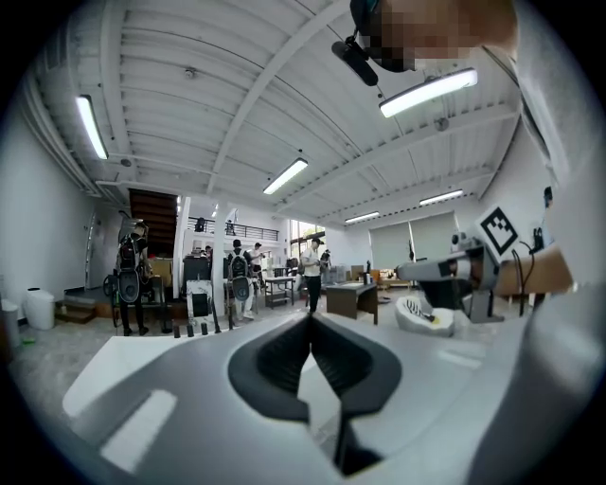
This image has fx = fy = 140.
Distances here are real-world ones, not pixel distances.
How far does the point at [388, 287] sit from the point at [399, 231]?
~1963 mm

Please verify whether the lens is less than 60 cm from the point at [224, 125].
No

